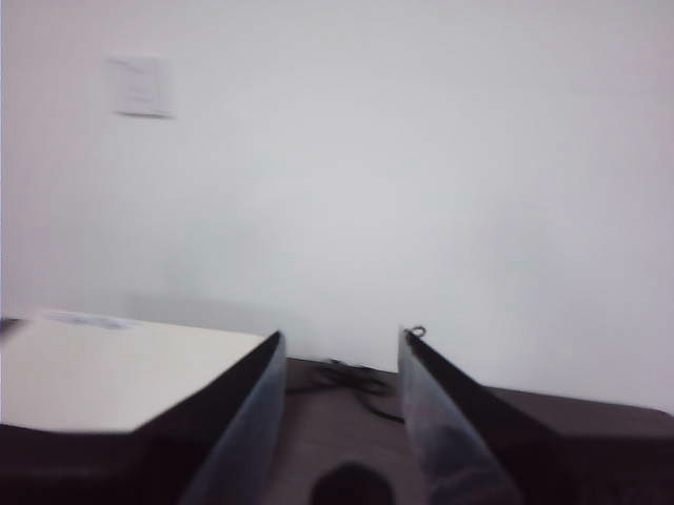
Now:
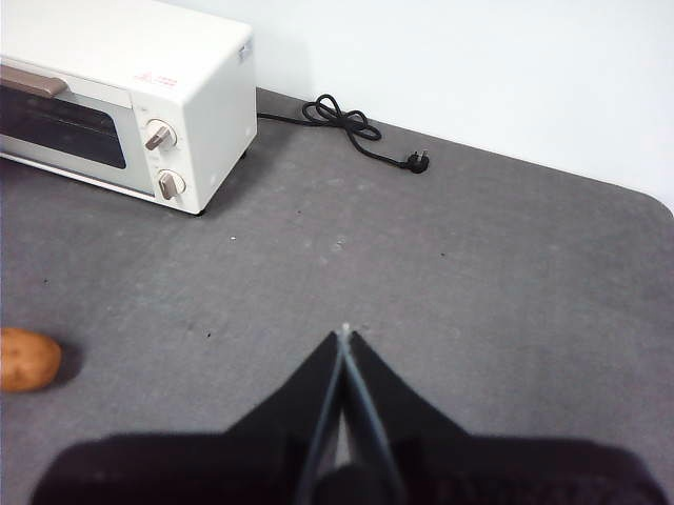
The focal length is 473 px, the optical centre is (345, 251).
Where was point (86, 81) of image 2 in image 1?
hidden
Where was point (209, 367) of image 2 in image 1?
out of view
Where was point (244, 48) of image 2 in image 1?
hidden
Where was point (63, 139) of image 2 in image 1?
hidden
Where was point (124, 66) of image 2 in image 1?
hidden
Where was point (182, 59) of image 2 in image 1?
hidden
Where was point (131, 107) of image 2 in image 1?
hidden
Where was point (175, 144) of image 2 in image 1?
hidden
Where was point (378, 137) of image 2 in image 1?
[386, 391]
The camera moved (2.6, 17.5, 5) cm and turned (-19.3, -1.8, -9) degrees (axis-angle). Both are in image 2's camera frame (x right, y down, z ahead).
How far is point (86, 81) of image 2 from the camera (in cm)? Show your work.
In image 1: hidden, so can't triangulate
Estimated depth ≈ 52.4 cm
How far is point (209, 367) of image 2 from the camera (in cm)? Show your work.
In image 1: out of view, so can't triangulate
Estimated depth ≈ 53.8 cm
